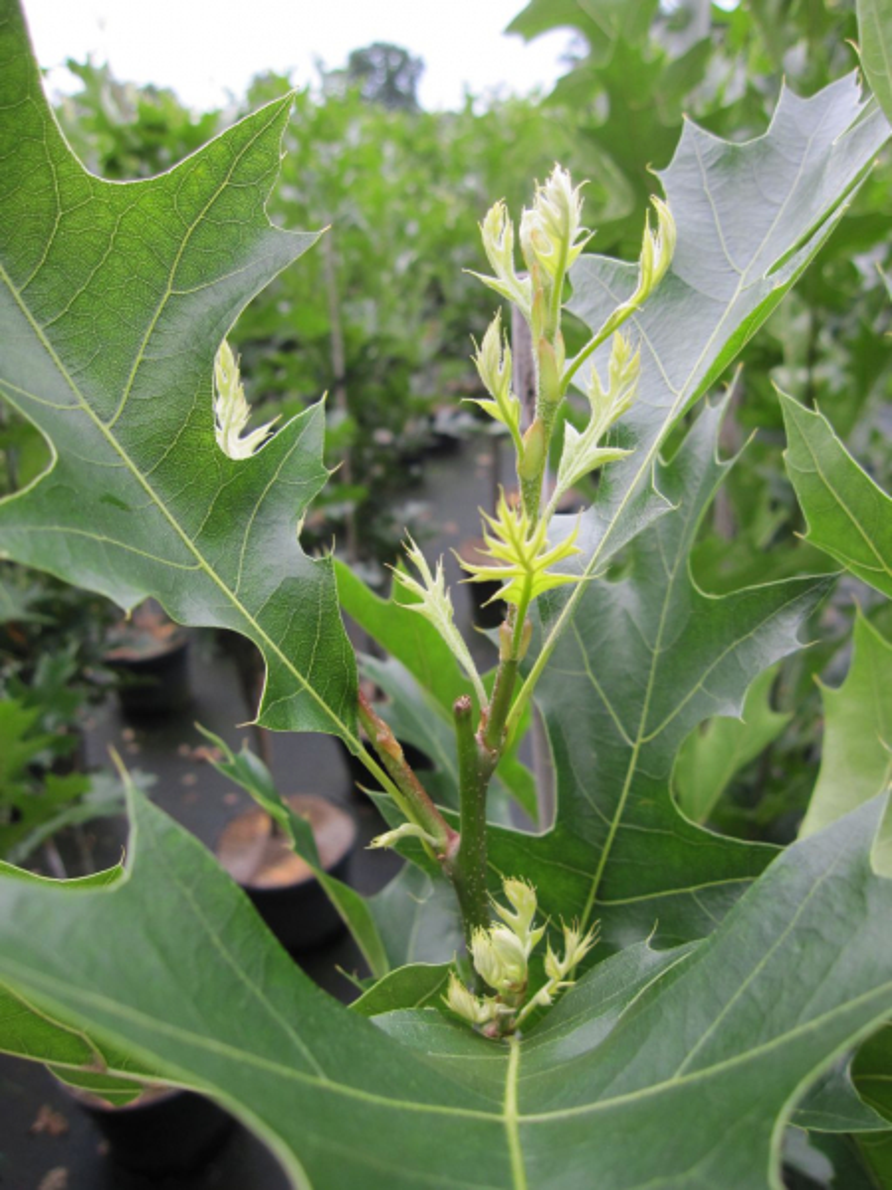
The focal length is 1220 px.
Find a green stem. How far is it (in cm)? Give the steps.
Position in the image: (472, 822)
Edges: (466, 695), (468, 947)
Span in the image = sqrt((468 - 466)**2 + (947 - 695)**2) = 252 px
Actual span ~ 5.1 cm
Distance = focal length * actual span / span in the image = 1220 * 5.1 / 252 = 24.7 cm
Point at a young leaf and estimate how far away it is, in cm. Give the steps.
Position in the image: (645, 724)
Edges: (601, 951), (716, 407)
Span in the image = sqrt((716 - 601)**2 + (951 - 407)**2) = 556 px
Actual span ~ 13.5 cm
Distance = focal length * actual span / span in the image = 1220 * 13.5 / 556 = 29.6 cm
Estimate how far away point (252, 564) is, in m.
0.254
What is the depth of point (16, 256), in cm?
22.5
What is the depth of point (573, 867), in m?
0.296
